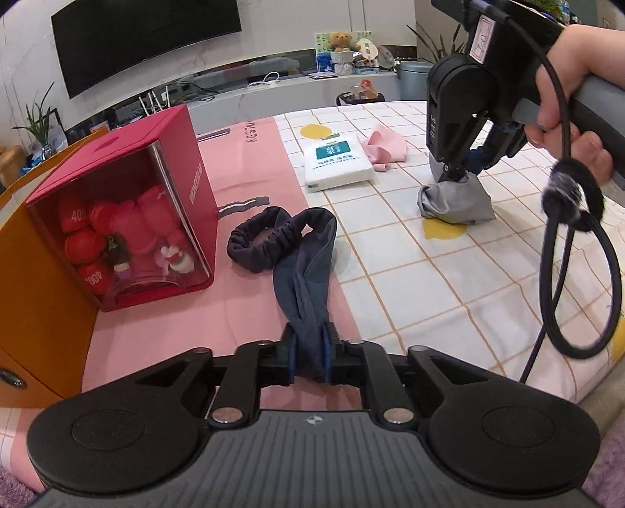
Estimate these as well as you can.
Operator: Relative to the camera, is the dark curved television at (144, 39) farther off than pixel (219, 281)? True or false?
Robot: True.
Operator: Pixel (187, 215) or the long grey-white counter at (242, 95): which one is nearer the camera?
Robot: Pixel (187, 215).
Operator: Am I right that pixel (287, 406) is closer to the camera than pixel (106, 363), or not? True or false?
Robot: True.
Operator: Pixel (473, 48) or pixel (122, 258): which one is nearer the camera?
Robot: Pixel (473, 48).
Operator: What's the distance between pixel (473, 48) and the long grey-white counter at (242, 95)?
Robot: Roughly 1563 millimetres.
Operator: Guess how far pixel (215, 26) is from the lens.
Robot: Roughly 1163 millimetres.
